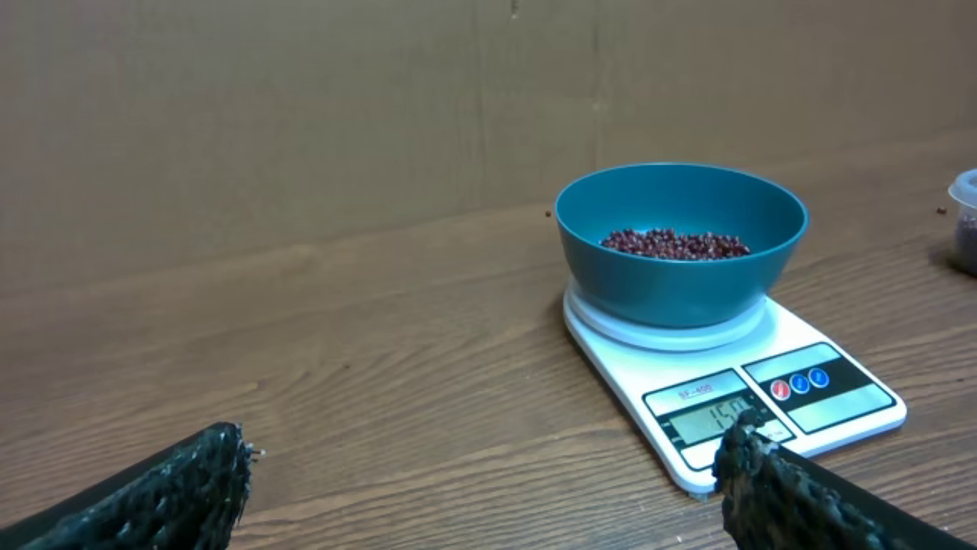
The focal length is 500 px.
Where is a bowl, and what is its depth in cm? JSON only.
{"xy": [687, 197], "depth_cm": 41.4}
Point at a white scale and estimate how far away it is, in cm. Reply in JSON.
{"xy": [687, 375], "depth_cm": 31.4}
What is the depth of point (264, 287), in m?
0.502
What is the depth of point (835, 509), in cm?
6.7
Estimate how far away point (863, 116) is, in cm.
71.6
